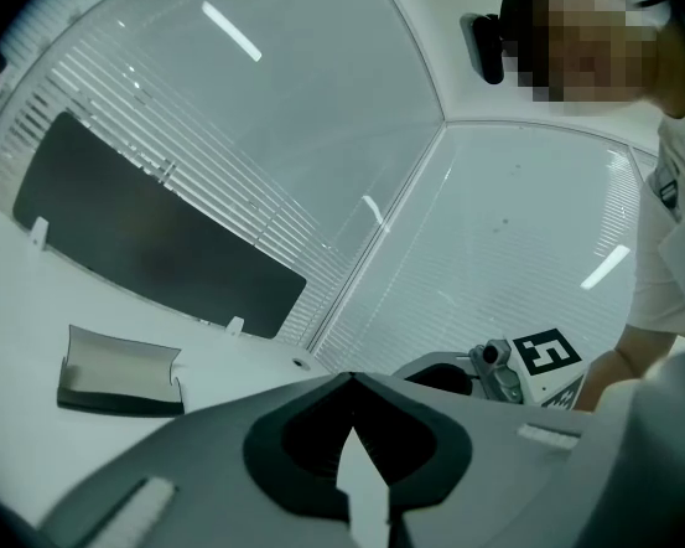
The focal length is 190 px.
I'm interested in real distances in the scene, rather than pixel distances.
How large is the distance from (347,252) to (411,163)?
0.627m

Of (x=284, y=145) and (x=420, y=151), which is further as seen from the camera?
(x=420, y=151)

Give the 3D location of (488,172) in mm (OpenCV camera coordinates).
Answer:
(674, -485, 678)

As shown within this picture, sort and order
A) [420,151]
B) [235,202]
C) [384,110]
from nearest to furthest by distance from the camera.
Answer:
[235,202], [384,110], [420,151]

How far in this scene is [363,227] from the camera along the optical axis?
2.657 ft

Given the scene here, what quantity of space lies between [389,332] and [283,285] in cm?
40.8

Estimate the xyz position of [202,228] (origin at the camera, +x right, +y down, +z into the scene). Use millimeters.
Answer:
(-327, -108, 382)

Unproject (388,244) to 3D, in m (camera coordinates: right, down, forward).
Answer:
(0.209, -0.135, 0.839)

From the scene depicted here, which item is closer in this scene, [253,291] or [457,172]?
[253,291]

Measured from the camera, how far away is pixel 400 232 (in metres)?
0.829

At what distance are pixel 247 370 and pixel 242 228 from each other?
0.369m

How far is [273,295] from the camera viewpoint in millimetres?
561

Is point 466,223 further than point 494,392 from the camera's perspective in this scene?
Yes

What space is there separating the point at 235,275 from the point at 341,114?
639 millimetres

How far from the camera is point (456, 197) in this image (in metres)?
0.731

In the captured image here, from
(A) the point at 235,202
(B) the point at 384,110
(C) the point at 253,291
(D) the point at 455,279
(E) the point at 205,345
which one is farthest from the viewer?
(B) the point at 384,110

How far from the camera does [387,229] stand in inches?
34.37

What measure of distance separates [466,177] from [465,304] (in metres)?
0.632

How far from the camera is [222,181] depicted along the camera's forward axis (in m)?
0.416

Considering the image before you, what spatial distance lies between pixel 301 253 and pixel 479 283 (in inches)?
24.35

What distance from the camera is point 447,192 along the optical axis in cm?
76.9

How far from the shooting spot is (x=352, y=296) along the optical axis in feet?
2.697

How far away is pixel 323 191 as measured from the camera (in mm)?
628
